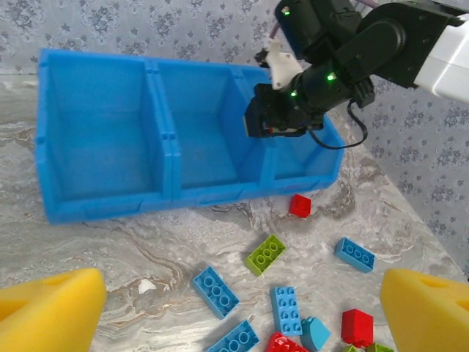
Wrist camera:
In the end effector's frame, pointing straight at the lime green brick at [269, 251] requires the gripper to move down.
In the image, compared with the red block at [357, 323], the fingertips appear higher.
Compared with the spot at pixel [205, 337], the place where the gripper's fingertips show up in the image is higher.
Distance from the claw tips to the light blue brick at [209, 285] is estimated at 12.3 inches.
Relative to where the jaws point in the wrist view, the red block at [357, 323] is 11.6 inches down.
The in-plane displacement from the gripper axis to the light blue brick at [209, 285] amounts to 1.7 inches left and 8.9 inches down.
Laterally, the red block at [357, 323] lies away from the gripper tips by 6.6 inches right.
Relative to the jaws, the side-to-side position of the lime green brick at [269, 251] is 1.7 inches right.
